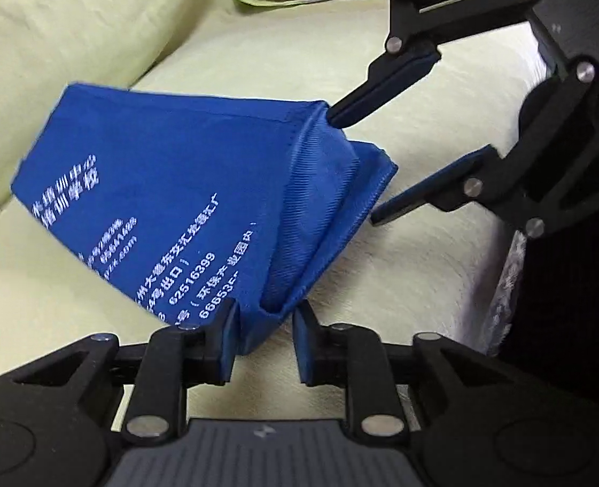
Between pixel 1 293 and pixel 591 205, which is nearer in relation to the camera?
pixel 591 205

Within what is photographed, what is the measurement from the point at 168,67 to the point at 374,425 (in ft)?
2.139

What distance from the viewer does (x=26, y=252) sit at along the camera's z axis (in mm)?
361

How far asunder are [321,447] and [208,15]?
78.7 cm

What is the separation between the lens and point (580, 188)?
114mm

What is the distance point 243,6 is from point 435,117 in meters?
0.580

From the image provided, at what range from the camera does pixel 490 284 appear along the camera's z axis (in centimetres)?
21.5

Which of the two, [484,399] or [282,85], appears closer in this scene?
[484,399]

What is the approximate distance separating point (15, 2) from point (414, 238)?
1.912 feet

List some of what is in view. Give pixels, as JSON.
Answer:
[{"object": "blue shopping bag", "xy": [181, 210]}]

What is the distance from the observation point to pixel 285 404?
0.185m

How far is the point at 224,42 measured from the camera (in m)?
0.571

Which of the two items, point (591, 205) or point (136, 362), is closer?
point (136, 362)

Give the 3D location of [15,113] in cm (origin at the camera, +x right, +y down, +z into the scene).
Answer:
(-40.2, -17.9, 43.6)

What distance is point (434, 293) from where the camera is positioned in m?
0.201

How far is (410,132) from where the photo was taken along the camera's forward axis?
0.287 meters

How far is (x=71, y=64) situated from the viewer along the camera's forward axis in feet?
1.561

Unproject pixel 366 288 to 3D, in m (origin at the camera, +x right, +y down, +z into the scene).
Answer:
(0.037, 0.025, 0.216)
